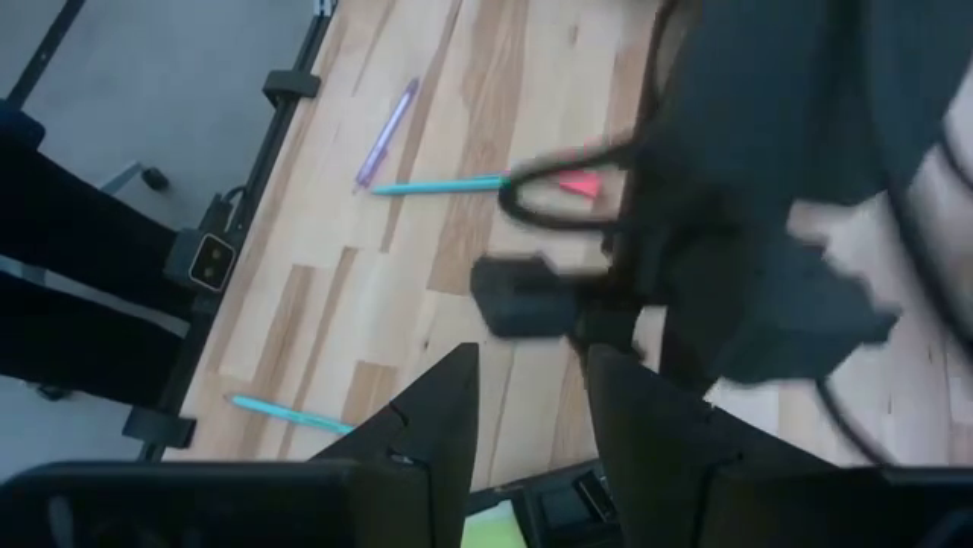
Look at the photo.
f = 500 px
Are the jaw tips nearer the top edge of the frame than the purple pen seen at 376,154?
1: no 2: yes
1: no
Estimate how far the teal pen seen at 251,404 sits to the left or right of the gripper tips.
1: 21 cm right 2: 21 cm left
2: 21 cm left
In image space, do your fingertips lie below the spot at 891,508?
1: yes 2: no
2: no
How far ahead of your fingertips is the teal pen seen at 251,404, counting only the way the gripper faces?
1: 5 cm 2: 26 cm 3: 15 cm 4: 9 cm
2: 26 cm
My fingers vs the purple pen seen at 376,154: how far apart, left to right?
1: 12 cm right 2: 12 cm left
2: 12 cm left
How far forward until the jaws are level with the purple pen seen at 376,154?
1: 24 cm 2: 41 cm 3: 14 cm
2: 41 cm
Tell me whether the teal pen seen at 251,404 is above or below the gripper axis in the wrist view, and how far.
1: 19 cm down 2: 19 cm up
1: 19 cm down
